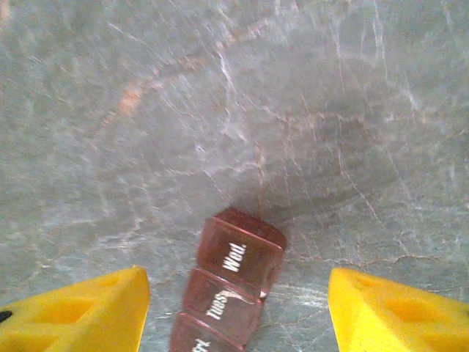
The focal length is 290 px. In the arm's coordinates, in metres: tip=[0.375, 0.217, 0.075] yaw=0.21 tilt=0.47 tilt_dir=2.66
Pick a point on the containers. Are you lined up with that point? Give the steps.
Containers: at (233, 287)
Spot straight below the gripper: (269, 239)
Gap right in the image ≈ -0.017 m
Gap up in the image ≈ -0.026 m
Image right, in the arm's axes = (cos(yaw), sin(yaw)) = (cos(0.21), sin(0.21)) = (0.978, 0.208)
Image up, in the arm's axes = (-sin(yaw), cos(yaw)) = (-0.208, 0.978)
Move = gap right × image right + gap up × image up = -0.017 × (0.978, 0.208) + (-0.026) × (-0.208, 0.978) = (-0.011, -0.029) m
Target = tip + move = (0.375, 0.217) + (-0.011, -0.029) = (0.364, 0.188) m
Distance to move = √((-0.011)² + (-0.029)²) = 0.031 m
Lined up (within 0.02 m)? 0.031 ≥ 0.02, so no
